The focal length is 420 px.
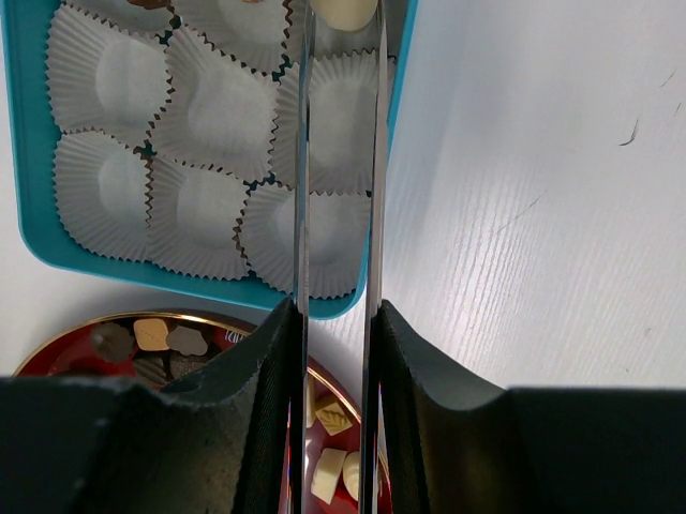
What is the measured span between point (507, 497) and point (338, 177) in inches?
8.10

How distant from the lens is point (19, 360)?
31.2 cm

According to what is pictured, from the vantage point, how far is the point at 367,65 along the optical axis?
8.22 inches

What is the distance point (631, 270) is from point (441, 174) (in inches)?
4.99

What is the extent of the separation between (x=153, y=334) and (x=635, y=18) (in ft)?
1.075

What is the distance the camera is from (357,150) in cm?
23.5

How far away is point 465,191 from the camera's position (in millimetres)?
242

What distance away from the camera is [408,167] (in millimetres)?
242

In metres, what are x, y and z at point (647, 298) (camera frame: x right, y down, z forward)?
(0.182, 0.025, 0.248)

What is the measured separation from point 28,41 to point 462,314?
275 millimetres

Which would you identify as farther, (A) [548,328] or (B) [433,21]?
(A) [548,328]

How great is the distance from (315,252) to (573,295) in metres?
0.159

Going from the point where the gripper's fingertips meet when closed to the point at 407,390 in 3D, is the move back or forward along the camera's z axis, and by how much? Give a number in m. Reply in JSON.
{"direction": "back", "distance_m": 0.077}

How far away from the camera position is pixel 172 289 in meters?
0.220

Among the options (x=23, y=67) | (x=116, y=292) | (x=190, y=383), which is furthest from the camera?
(x=116, y=292)

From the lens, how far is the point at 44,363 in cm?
29.2

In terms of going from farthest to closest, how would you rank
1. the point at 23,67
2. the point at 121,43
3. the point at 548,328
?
the point at 548,328, the point at 121,43, the point at 23,67

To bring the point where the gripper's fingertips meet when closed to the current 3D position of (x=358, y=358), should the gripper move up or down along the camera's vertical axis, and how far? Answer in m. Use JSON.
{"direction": "down", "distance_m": 0.050}

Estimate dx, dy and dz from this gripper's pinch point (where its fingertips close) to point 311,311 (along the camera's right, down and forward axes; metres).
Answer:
(-0.015, 0.010, 0.070)

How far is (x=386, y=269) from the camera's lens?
10.26 inches

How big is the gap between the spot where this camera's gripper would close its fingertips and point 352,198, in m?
0.093

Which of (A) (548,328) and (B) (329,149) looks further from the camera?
(A) (548,328)

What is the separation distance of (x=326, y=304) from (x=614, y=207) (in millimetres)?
172

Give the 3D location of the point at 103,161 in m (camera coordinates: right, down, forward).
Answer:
(-0.146, -0.058, 0.253)

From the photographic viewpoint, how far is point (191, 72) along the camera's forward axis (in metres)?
0.222

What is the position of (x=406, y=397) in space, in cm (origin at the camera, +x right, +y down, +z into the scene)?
(1.0, 2.2, 6.6)
